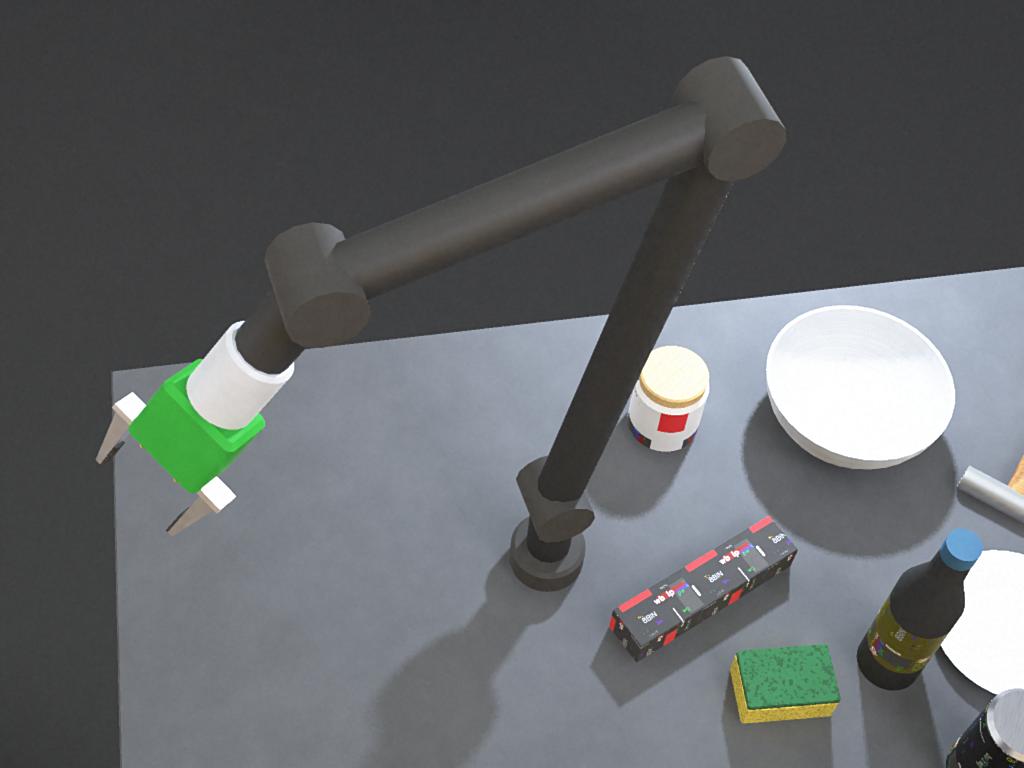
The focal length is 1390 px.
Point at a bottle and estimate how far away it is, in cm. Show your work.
Position in the image: (918, 614)
Opposite edges: (894, 587), (951, 628)
Size in pixels = sqrt((951 - 894)^2 + (628 - 587)^2) = 70 px
True size: about 5.8 cm
Depth = focal length * true size / size in pixels = 1390 * 5.8 / 70 = 115.2 cm
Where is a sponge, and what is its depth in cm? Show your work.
Position in the image: (784, 683)
Opposite edges: (734, 687), (835, 679)
Size in pixels = sqrt((835 - 734)^2 + (687 - 679)^2) = 101 px
True size: about 9.2 cm
Depth = focal length * true size / size in pixels = 1390 * 9.2 / 101 = 126.6 cm
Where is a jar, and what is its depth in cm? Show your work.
Position in the image: (668, 399)
Opposite edges: (653, 449), (683, 348)
Size in pixels = sqrt((683 - 653)^2 + (449 - 348)^2) = 105 px
True size: about 11.0 cm
Depth = focal length * true size / size in pixels = 1390 * 11.0 / 105 = 145.6 cm
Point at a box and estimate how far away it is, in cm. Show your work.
Position in the image: (702, 588)
Opposite edges: (620, 639), (785, 536)
Size in pixels = sqrt((785 - 620)^2 + (639 - 536)^2) = 195 px
True size: about 19.4 cm
Depth = focal length * true size / size in pixels = 1390 * 19.4 / 195 = 138.3 cm
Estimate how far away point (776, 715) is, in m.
1.271
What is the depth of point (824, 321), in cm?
148.4
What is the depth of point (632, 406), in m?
1.426
